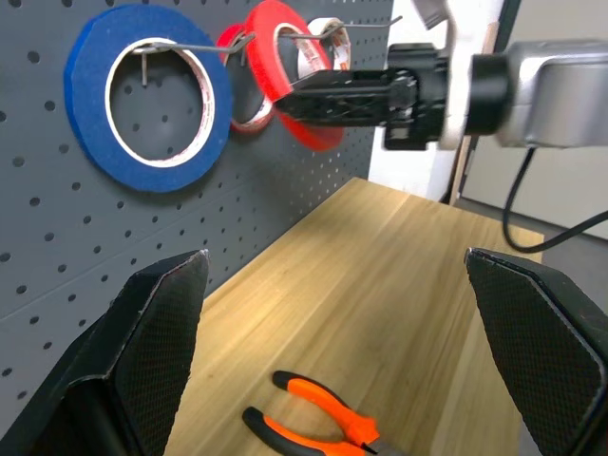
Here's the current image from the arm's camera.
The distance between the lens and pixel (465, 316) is 37.6 centimeters.
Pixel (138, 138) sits 25.3 centimeters from the camera.
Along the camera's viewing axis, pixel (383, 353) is 33.3 centimeters out.
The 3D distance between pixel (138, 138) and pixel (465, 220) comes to 45.1 centimeters.
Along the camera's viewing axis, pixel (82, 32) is 20.2 centimeters out.
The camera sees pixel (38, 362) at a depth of 25.5 centimeters.
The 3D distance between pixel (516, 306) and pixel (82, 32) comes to 24.1 centimeters.
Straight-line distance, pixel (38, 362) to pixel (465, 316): 36.7 centimeters.
